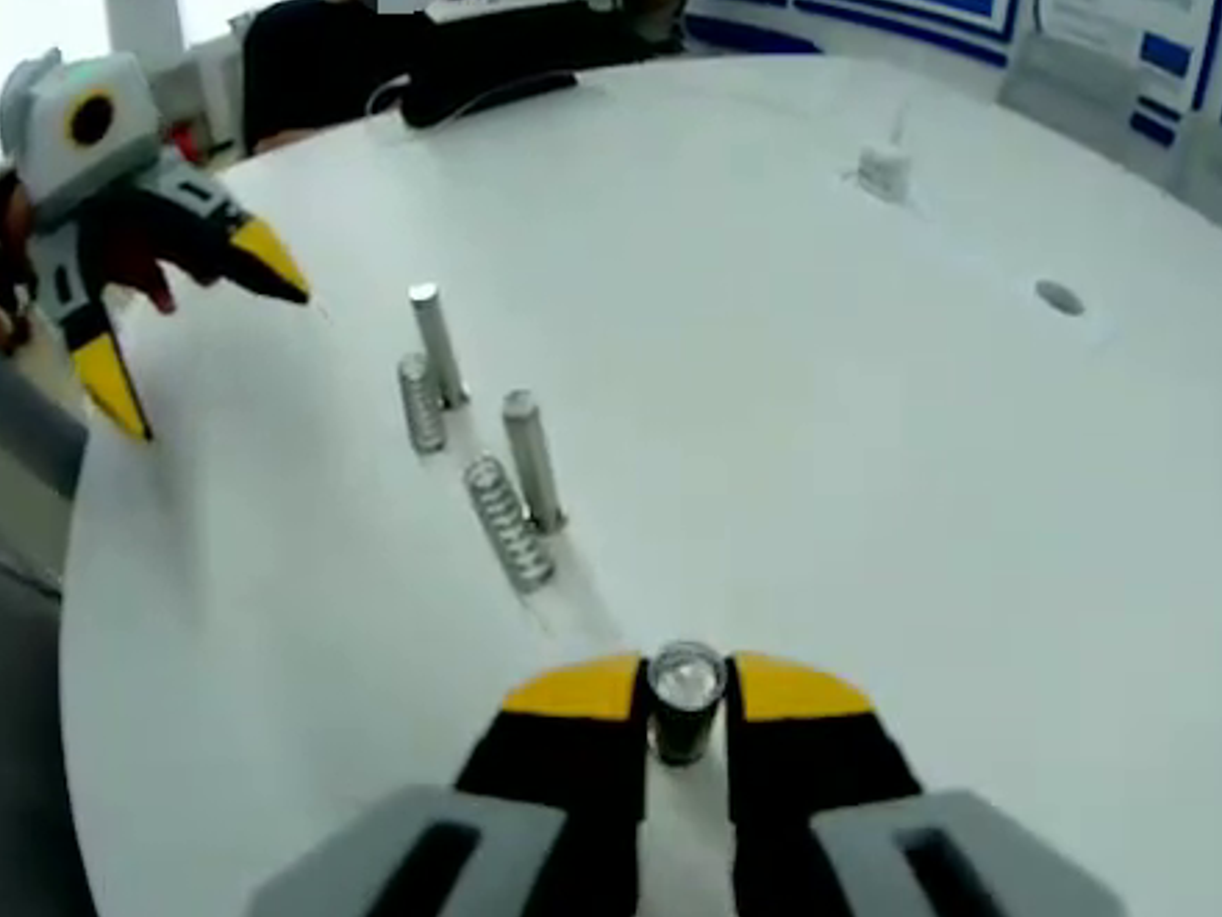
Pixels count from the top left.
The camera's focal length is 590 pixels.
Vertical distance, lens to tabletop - 17.3cm
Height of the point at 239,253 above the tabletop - 8.1cm
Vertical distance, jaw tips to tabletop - 4.4cm
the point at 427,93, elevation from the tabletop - 3.9cm
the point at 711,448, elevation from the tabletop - 0.0cm
